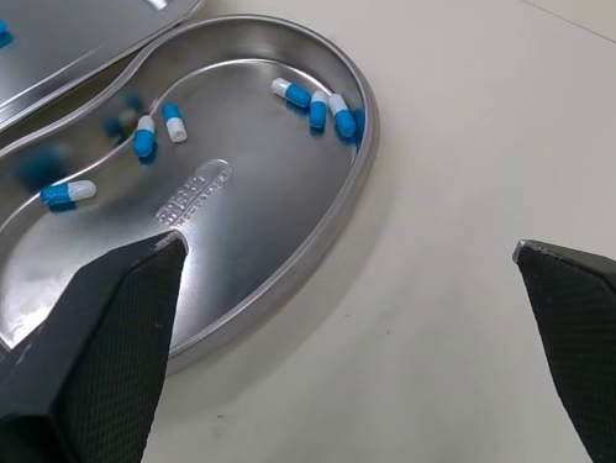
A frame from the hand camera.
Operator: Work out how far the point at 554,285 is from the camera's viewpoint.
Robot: Around 8.8cm
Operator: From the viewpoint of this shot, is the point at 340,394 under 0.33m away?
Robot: Yep
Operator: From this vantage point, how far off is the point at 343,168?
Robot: Around 20.1cm
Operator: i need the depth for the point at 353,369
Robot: Around 15.9cm
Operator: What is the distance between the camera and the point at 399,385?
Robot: Around 15.7cm
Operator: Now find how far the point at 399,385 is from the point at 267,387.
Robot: Around 4.3cm
